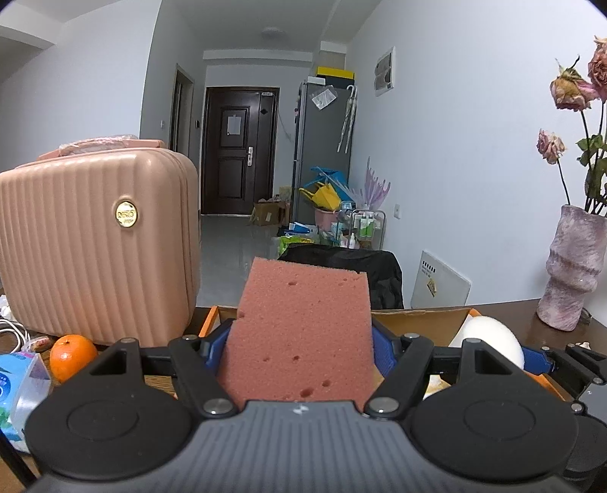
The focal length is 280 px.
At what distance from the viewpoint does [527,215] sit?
0.705 meters

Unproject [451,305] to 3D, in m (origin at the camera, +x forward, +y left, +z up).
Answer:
(1.107, -0.653, -0.225)

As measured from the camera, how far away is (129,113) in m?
1.934

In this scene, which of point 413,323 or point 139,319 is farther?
point 413,323

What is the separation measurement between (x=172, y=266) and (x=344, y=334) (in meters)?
0.215

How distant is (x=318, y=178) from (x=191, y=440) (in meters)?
2.771

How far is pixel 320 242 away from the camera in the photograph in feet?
8.423

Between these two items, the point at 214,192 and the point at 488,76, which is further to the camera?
the point at 214,192

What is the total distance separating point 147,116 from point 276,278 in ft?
8.990

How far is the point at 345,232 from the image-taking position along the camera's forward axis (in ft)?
6.870

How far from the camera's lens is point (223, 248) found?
3094mm

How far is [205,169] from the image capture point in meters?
4.272

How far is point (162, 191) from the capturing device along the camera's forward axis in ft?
0.789

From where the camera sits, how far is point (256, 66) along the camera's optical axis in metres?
3.767

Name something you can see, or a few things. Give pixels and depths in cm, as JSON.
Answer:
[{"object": "pink ribbed case", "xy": [95, 246], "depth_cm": 23.7}, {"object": "pink sponge", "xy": [304, 326], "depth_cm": 13.0}]

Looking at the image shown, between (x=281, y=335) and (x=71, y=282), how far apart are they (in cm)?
27.9

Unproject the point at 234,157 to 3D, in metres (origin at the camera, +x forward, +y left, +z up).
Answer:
(4.286, 1.085, 1.553)

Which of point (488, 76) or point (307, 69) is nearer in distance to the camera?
point (488, 76)
